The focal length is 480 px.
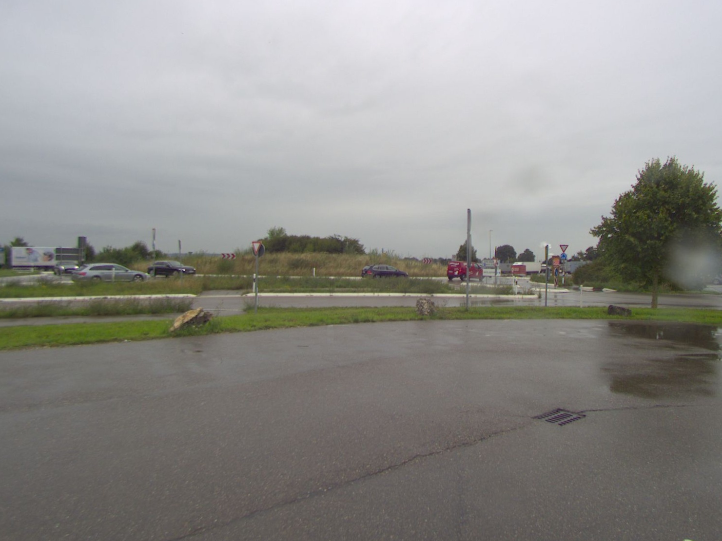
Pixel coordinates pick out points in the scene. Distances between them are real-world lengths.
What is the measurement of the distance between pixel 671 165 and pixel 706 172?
50.3 inches

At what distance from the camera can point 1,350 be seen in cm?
766

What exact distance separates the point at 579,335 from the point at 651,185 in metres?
10.8

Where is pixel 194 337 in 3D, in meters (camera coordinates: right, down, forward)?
(-3.04, 1.17, 9.05)

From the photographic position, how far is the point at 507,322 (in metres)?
11.2

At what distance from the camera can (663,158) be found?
17950 mm

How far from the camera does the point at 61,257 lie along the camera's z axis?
38480 mm

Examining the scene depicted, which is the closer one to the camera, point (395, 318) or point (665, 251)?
point (395, 318)

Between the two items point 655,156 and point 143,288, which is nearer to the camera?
point 655,156

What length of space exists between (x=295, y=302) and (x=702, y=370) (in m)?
18.9

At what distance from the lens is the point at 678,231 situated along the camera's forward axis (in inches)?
649

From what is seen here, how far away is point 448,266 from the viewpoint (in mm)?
49831

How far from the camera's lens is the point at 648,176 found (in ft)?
58.3

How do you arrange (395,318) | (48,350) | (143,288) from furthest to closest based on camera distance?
(143,288), (395,318), (48,350)

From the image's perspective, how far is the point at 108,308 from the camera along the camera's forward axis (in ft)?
66.4

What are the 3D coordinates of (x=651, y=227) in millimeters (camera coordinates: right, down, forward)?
(10465, -1506, 16859)

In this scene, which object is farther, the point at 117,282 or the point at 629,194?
the point at 117,282

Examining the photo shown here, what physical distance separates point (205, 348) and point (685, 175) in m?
17.2

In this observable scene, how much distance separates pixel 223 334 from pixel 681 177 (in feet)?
54.5

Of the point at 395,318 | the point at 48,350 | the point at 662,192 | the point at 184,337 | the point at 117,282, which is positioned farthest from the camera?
the point at 117,282

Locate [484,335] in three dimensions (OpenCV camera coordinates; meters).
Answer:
(2.41, 1.22, 9.29)

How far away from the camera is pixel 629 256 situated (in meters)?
18.7

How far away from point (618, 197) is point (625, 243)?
5.78ft
